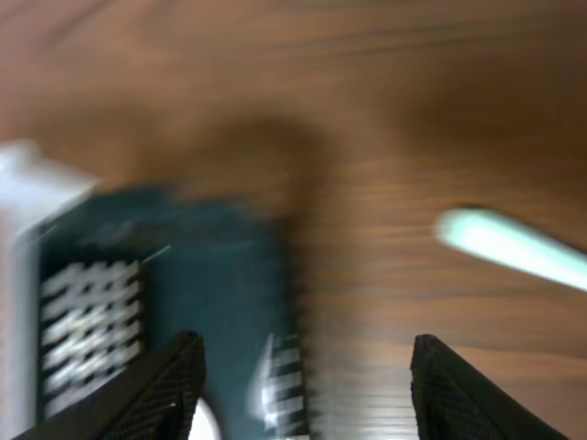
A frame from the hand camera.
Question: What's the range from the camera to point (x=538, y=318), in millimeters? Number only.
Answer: 207

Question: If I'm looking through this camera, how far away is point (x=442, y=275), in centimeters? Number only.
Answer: 22.4

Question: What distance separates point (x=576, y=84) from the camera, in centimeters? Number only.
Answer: 21.1

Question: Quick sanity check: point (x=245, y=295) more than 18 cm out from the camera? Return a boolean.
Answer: True

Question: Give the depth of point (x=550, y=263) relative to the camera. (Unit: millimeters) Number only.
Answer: 208

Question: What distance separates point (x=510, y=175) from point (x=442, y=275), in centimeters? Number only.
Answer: 6.8

